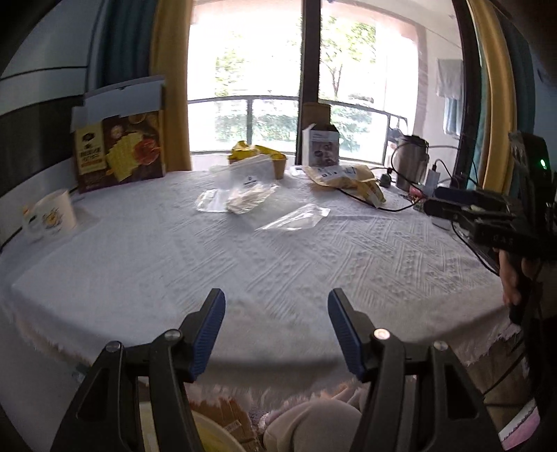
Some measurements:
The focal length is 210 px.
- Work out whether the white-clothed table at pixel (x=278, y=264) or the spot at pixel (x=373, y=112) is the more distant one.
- The spot at pixel (x=373, y=112).
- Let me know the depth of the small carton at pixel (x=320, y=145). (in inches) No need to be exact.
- 22 in.
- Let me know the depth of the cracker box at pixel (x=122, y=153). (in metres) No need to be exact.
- 0.49 m.
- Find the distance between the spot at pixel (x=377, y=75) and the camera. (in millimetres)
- 1783 mm.
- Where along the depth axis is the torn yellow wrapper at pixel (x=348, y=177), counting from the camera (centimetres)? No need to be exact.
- 49 cm.
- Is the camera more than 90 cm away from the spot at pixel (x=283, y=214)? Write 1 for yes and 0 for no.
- 0
